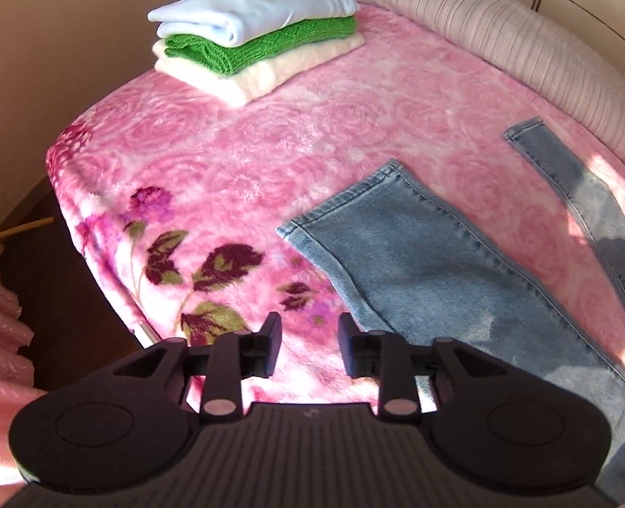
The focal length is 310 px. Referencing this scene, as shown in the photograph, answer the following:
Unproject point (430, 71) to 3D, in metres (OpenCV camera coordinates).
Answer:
(0.207, -0.317, 0.445)

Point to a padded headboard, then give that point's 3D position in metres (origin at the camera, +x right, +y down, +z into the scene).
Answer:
(524, 50), at (0.444, -0.418, 0.427)

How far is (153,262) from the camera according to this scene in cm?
26.3

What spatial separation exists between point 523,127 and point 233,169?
17.62 inches

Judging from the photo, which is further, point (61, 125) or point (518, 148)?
point (61, 125)

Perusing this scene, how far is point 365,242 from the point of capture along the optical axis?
0.276 m

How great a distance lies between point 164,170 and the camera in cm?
31.6

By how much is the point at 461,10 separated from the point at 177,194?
715mm

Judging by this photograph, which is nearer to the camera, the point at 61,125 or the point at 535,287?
the point at 535,287

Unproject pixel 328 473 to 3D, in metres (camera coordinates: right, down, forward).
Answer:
(0.003, 0.038, 0.044)

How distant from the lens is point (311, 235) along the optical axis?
279mm

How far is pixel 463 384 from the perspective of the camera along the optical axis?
0.215ft

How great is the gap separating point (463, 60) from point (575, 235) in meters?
0.416

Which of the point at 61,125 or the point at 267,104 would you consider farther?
the point at 61,125

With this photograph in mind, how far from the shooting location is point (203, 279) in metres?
0.258

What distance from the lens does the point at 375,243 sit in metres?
0.276

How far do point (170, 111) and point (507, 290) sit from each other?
46.4 centimetres

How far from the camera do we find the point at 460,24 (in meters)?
0.496
